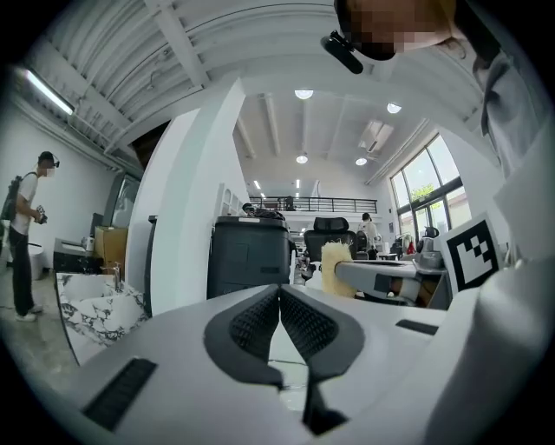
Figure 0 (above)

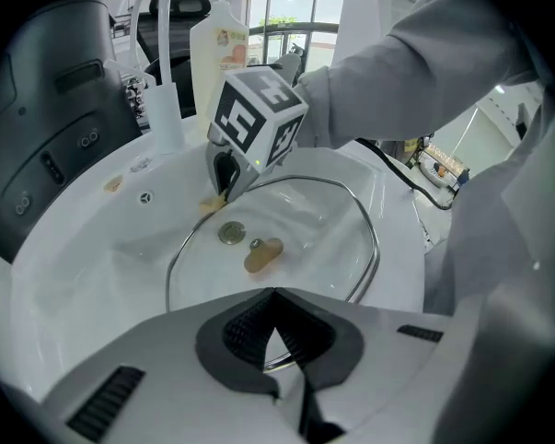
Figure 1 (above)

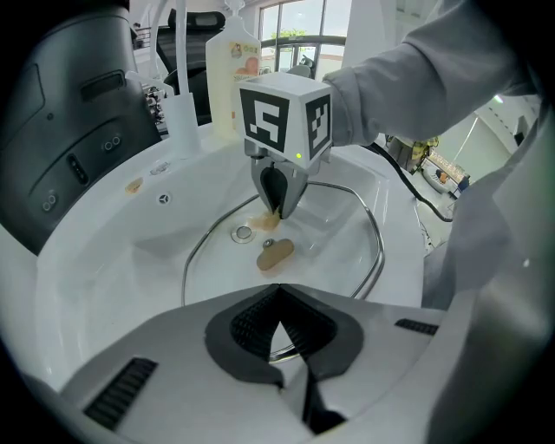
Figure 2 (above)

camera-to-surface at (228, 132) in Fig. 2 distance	0.24 m.
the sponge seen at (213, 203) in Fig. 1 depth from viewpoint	0.23 m.
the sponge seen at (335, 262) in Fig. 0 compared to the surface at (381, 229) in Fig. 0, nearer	The sponge seen at (335, 262) in Fig. 0.
